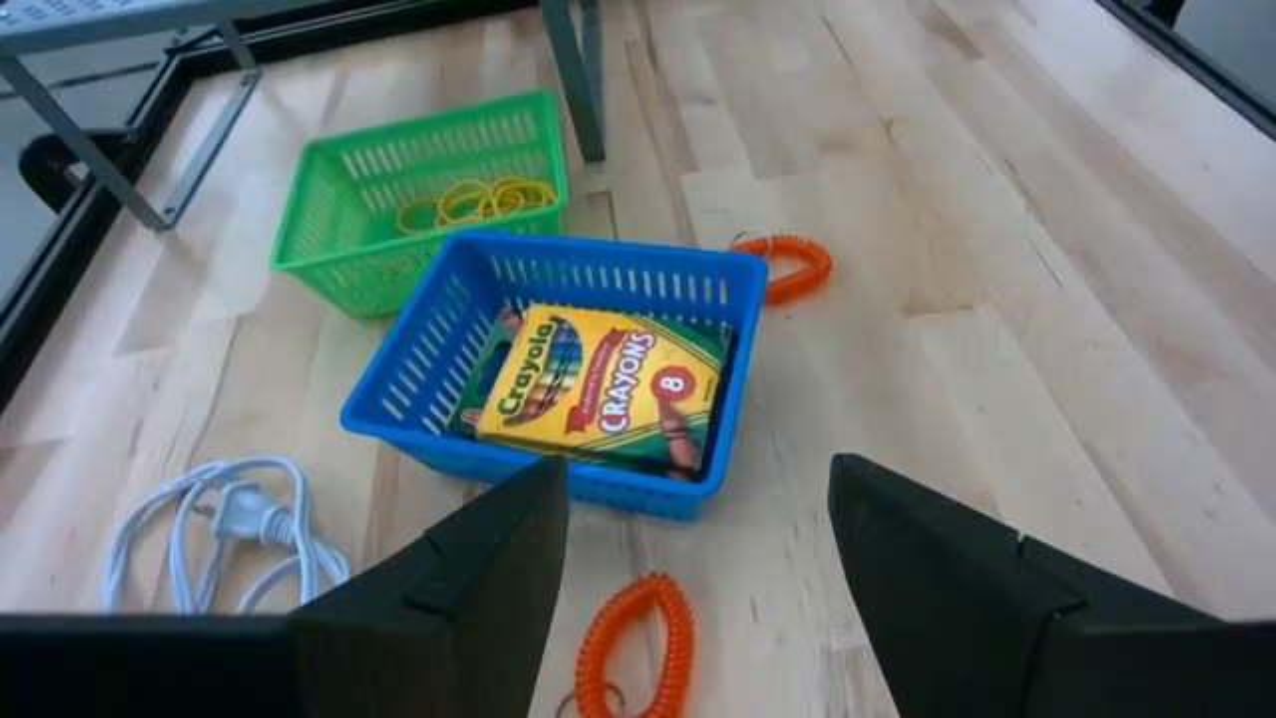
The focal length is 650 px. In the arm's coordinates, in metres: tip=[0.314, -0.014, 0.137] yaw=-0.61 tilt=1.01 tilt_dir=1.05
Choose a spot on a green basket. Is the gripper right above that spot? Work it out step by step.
Green basket: at (387, 166)
Going straight down, the gripper lands at: (735, 675)
Gap right in the image ≈ -0.186 m
Gap up in the image ≈ 0.284 m
Image right, in the arm's axes = (cos(yaw), sin(yaw)) = (cos(-0.61), sin(-0.61)) = (0.820, -0.573)
Image up, in the arm's axes = (-sin(yaw), cos(yaw)) = (0.573, 0.820)
Move = gap right * image right + gap up * image up = -0.186 * (0.820, -0.573) + 0.284 * (0.573, 0.820) = (0.010, 0.339) m
Goal = tip + move = (0.314, -0.014) + (0.010, 0.339) = (0.324, 0.325) m
Length of the move = sqrt(0.010^2 + 0.339^2) = 0.339 m
Lined up (within 0.02 m)? 0.339 >= 0.02, so no
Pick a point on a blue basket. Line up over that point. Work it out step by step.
Blue basket: at (499, 270)
Going straight down, the gripper lands at: (735, 675)
Gap right in the image ≈ -0.097 m
Gap up in the image ≈ 0.176 m
Image right, in the arm's axes = (cos(yaw), sin(yaw)) = (cos(-0.61), sin(-0.61)) = (0.820, -0.573)
Image up, in the arm's axes = (-sin(yaw), cos(yaw)) = (0.573, 0.820)
Move = gap right * image right + gap up * image up = -0.097 * (0.820, -0.573) + 0.176 * (0.573, 0.820) = (0.021, 0.200) m
Goal = tip + move = (0.314, -0.014) + (0.021, 0.200) = (0.335, 0.186) m
Length of the move = sqrt(0.021^2 + 0.200^2) = 0.201 m
Lined up before moving (within 0.02 m)? 0.201 >= 0.02, so no
